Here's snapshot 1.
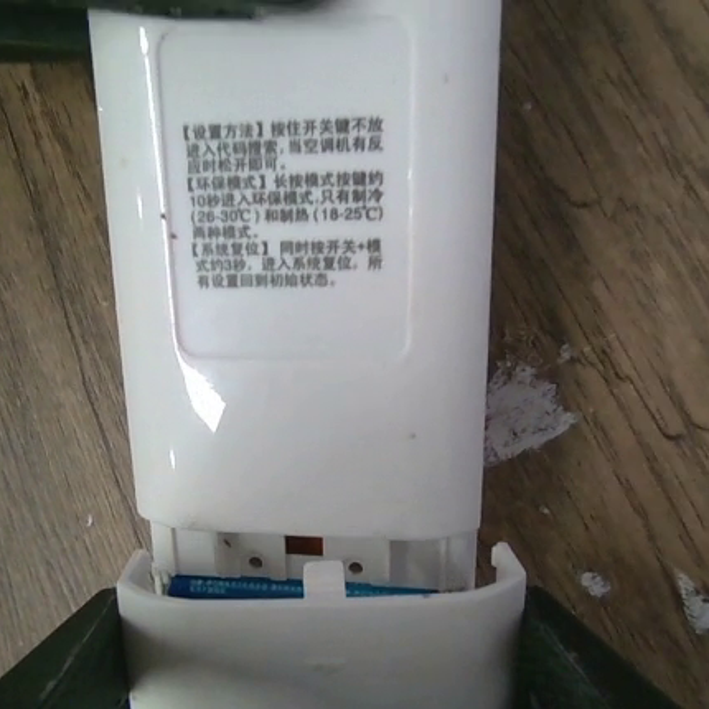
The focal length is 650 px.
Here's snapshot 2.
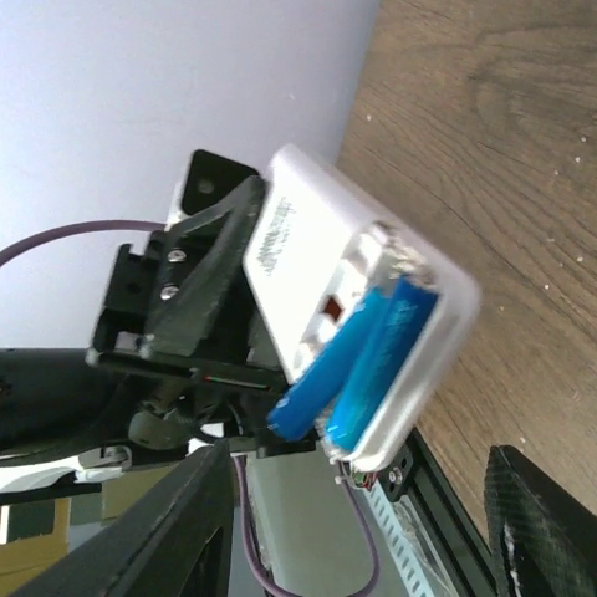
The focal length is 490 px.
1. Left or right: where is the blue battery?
Right
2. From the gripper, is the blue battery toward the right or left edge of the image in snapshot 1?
Left
